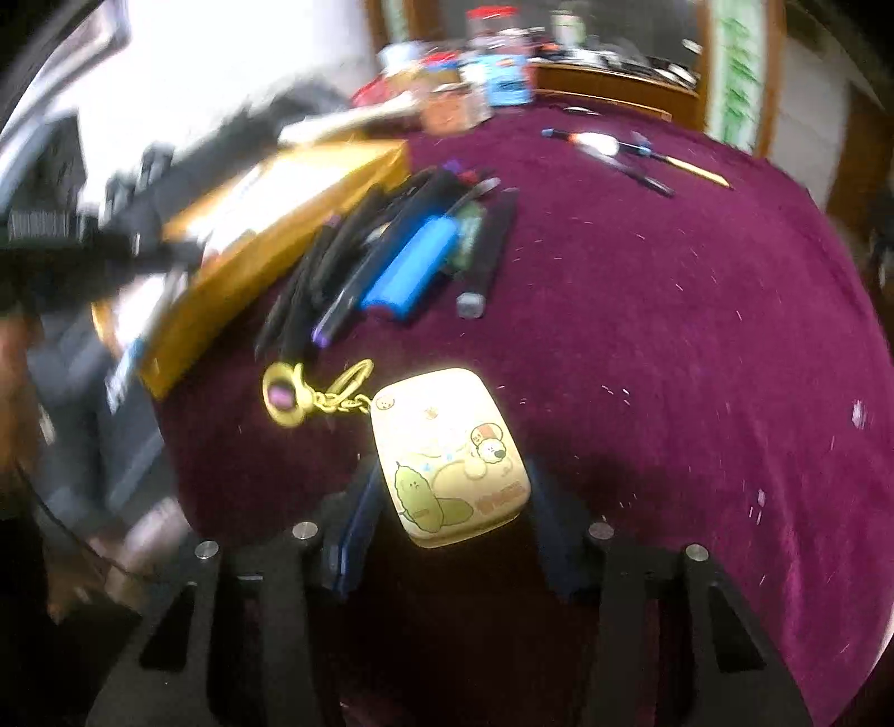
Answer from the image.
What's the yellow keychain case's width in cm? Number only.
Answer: 4.2
